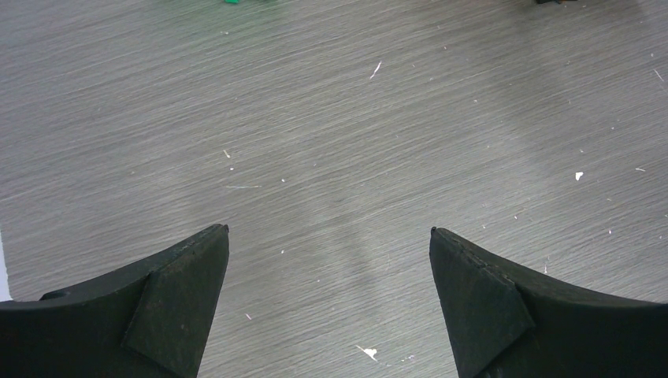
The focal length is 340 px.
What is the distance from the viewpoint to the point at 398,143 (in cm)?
36.0

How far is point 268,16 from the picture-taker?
391mm

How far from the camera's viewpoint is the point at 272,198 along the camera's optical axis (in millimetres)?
350

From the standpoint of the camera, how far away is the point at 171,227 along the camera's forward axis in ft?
1.135

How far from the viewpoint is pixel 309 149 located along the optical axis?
360 millimetres

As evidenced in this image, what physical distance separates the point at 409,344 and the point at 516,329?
27.0cm

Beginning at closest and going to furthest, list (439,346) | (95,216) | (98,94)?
(439,346)
(95,216)
(98,94)

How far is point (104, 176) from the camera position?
357mm

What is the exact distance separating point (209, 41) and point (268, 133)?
0.132m

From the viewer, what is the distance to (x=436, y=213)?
0.345 metres

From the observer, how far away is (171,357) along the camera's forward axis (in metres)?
0.096

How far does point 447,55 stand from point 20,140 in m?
0.477

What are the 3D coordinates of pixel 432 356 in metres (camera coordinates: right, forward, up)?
(0.094, 0.320, -0.156)

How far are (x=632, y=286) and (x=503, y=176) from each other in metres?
0.160

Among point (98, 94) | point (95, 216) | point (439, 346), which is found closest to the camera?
point (439, 346)

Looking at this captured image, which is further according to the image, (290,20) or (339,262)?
(290,20)

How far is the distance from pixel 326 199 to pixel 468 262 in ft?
0.817

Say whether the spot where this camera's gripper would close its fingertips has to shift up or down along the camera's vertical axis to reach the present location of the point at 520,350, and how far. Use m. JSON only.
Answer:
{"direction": "down", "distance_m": 0.019}

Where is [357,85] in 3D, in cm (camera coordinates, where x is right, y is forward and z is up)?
(2.6, 37.3, 11.6)

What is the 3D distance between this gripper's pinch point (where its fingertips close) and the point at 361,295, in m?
0.202

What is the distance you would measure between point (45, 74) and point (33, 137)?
75 millimetres

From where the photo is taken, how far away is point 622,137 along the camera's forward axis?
1.175 feet

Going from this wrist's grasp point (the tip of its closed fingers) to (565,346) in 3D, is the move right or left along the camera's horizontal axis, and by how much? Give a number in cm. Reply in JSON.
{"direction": "right", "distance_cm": 4.6}

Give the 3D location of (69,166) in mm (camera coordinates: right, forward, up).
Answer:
(-282, 359, 26)

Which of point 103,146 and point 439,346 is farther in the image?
point 103,146

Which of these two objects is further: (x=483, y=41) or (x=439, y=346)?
(x=483, y=41)

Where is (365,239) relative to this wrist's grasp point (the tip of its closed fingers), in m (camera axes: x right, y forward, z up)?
(0.034, 0.192, -0.031)
